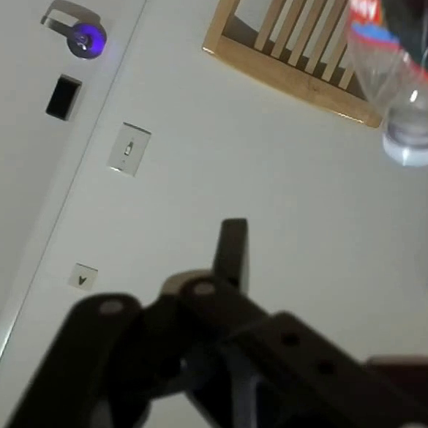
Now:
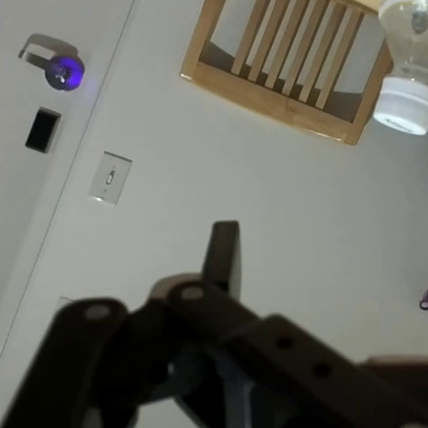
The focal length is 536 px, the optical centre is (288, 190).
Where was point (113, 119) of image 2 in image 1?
[133, 90]
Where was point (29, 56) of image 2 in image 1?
[51, 22]
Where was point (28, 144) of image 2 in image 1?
[48, 111]
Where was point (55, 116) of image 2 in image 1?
[76, 84]
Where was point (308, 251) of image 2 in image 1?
[323, 232]
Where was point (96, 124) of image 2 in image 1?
[117, 94]
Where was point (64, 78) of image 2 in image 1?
[86, 46]
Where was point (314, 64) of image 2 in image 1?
[339, 43]
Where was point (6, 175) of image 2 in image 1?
[26, 142]
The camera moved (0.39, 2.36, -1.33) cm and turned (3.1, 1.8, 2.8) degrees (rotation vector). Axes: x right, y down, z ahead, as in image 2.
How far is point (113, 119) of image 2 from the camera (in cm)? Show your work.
In image 1: (133, 90)
Lens distortion: small
With the camera's turn undone = (133, 90) rotated by (-3.1, -1.8, -2.8) degrees = (112, 127)
Shift in y = 127 − 119 = 8 px, too small to triangulate
Depth by eye ≈ 139.0 cm
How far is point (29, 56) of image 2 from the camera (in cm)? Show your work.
In image 1: (51, 22)
Lens distortion: small
With the camera's turn undone = (51, 22) rotated by (-3.1, -1.8, -2.8) degrees = (27, 63)
Shift in y = 63 − 56 = 7 px, too small to triangulate
Depth by eye ≈ 136.1 cm
